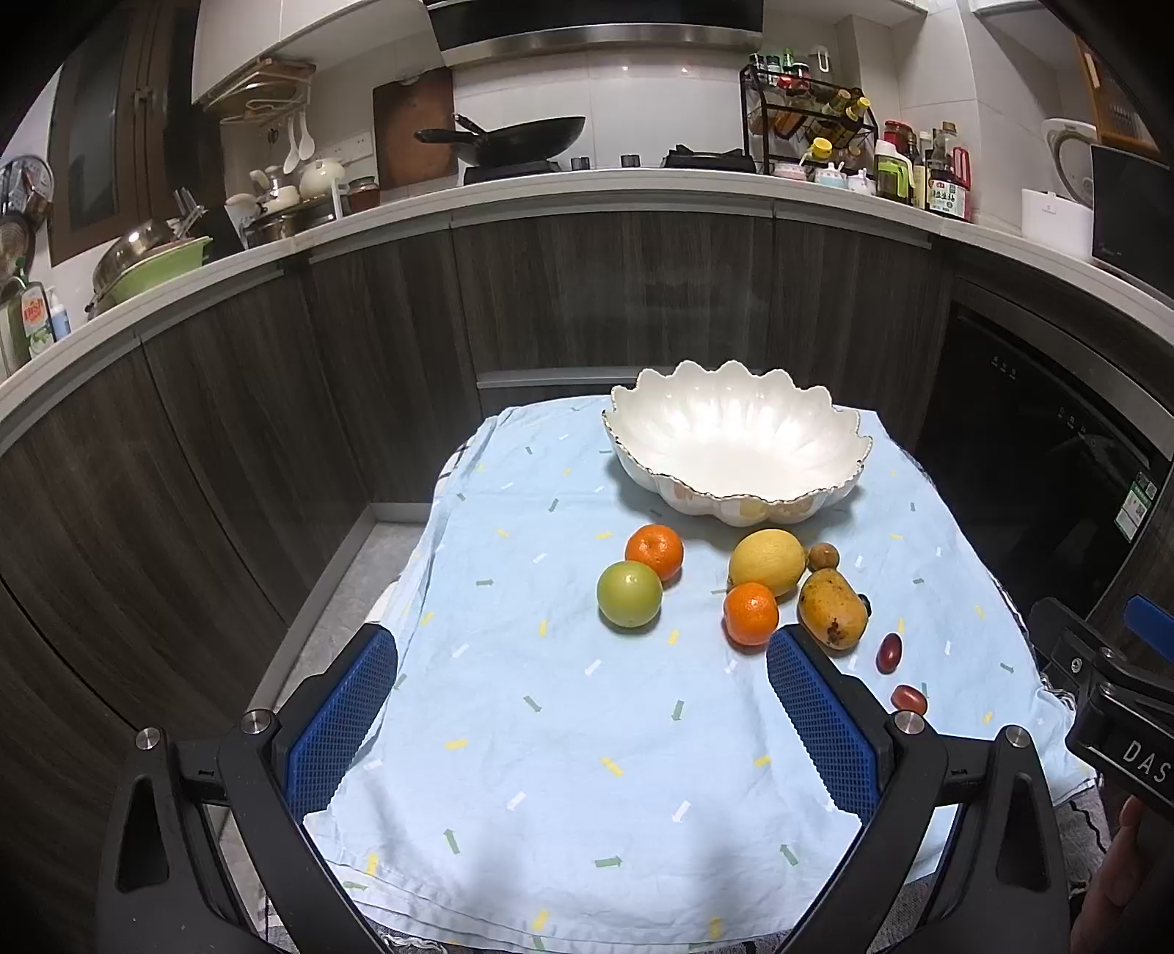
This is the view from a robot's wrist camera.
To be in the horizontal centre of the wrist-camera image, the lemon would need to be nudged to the left.
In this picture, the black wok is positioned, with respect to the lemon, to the left.
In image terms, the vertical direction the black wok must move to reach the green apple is down.
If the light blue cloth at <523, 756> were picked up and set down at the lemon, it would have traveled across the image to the right.
